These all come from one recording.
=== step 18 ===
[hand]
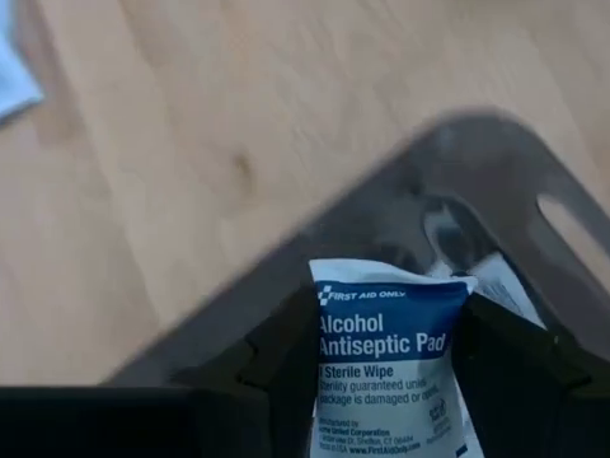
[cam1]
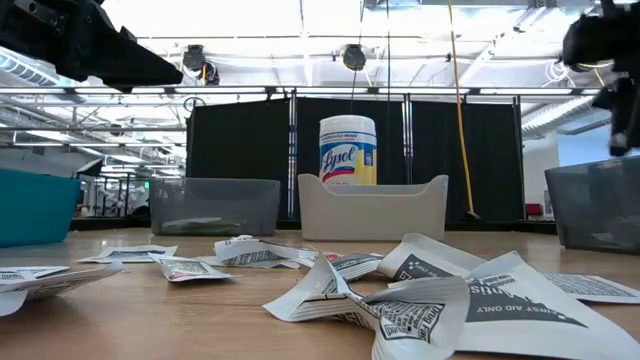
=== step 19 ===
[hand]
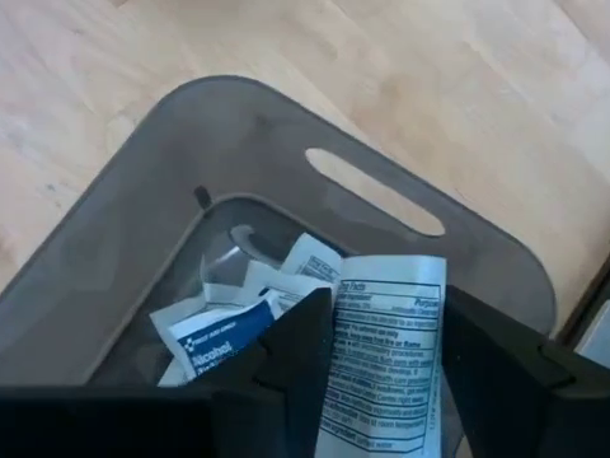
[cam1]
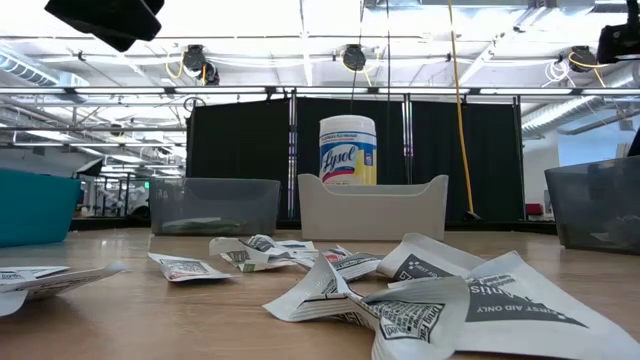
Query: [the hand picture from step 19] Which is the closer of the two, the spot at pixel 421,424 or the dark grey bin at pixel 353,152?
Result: Looks like the spot at pixel 421,424.
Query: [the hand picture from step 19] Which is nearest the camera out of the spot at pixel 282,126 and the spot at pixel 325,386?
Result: The spot at pixel 325,386.
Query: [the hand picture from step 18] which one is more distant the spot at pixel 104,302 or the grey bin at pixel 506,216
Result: That would be the spot at pixel 104,302.
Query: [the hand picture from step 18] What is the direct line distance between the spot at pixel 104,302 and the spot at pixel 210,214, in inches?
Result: I'd say 2.9 inches.
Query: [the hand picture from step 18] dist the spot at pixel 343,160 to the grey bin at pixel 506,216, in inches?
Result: Roughly 3.3 inches.
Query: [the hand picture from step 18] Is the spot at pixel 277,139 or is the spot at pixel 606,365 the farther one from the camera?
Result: The spot at pixel 277,139 is farther.
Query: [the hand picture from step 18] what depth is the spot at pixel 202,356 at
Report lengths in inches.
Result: About 8.4 inches from the camera.
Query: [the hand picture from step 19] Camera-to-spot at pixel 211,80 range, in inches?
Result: It's 8.4 inches away.
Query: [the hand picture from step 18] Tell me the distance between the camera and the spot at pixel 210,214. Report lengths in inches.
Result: 8.6 inches.
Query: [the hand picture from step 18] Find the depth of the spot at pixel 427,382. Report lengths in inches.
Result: Approximately 3.6 inches.
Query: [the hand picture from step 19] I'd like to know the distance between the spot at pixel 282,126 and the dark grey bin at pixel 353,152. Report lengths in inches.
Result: Best guess: 1.5 inches.
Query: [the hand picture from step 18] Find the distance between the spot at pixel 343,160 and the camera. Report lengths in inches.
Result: 8.1 inches.
